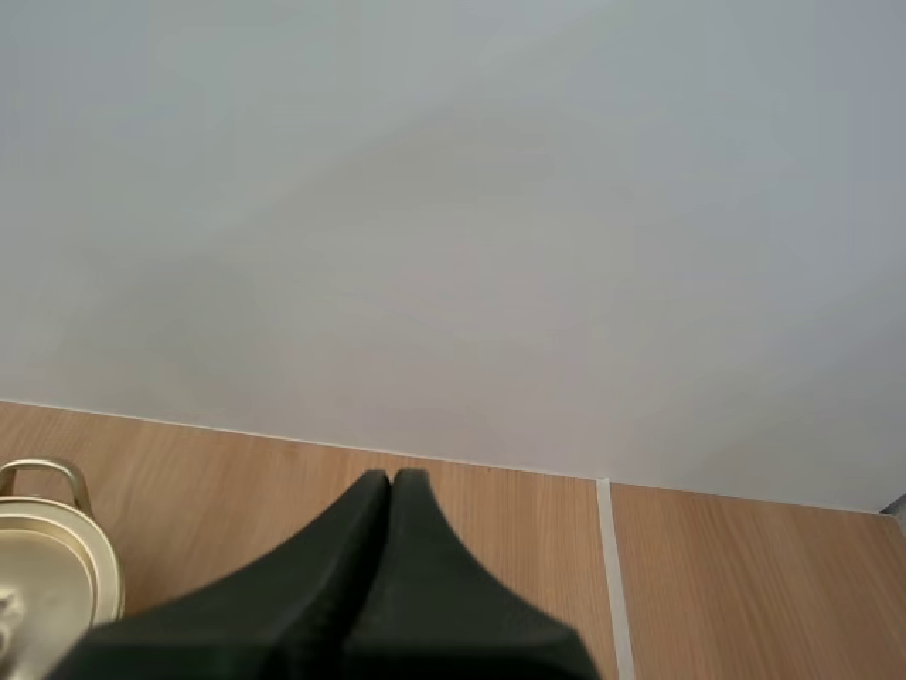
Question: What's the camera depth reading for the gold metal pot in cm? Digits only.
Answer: 32.5

